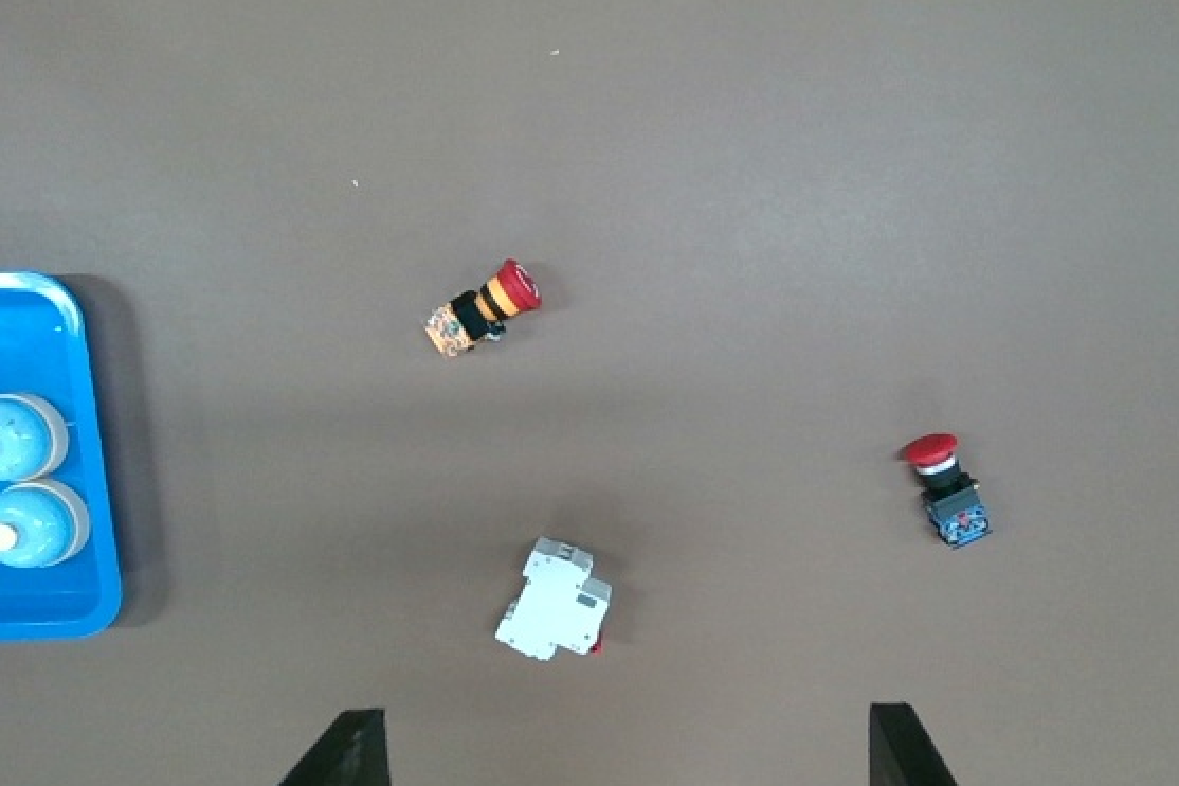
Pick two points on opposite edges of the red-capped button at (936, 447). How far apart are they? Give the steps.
Real span ≈ 3.6 cm
Edges: (909, 461), (954, 438)
Apparent span = sqrt((954 - 909)^2 + (461 - 438)^2) = 51 px
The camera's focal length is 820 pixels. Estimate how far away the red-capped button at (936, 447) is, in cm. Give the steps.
Depth = focal length * real span / apparent span = 820 * 3.6 / 51 = 57.9 cm
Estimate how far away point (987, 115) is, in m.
0.57
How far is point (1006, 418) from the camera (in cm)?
60.4
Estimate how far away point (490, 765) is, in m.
0.65
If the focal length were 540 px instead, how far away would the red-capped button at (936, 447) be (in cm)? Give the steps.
Depth = focal length * real span / apparent span = 540 * 3.6 / 51 = 38.1 cm
